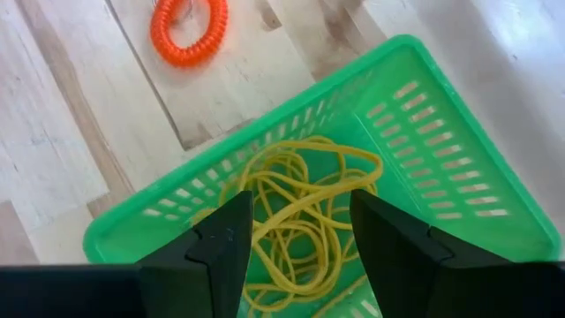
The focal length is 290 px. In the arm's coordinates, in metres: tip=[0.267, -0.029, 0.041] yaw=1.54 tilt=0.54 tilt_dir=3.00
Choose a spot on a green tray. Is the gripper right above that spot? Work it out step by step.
Green tray: pixel (446, 140)
Spot straight below the gripper: (297, 207)
Offset right in the image ≈ 0.067 m
Offset up in the image ≈ 0.031 m
Image right, in the arm's axes = (cos(yaw), sin(yaw)) = (cos(1.54), sin(1.54)) = (0.031, 1.000)
Image up, in the arm's axes = (-sin(yaw), cos(yaw)) = (-1.000, 0.031)
Move = offset right × image right + offset up × image up = 0.067 × (0.031, 1.000) + 0.031 × (-1.000, 0.031) = (-0.029, 0.068) m
New position = tip + move = (0.267, -0.029) + (-0.029, 0.068) = (0.238, 0.039) m
Distance to move = √((-0.029)² + 0.068²) = 0.074 m
Lined up (within 0.02 m)? 0.074 ≥ 0.02, so no
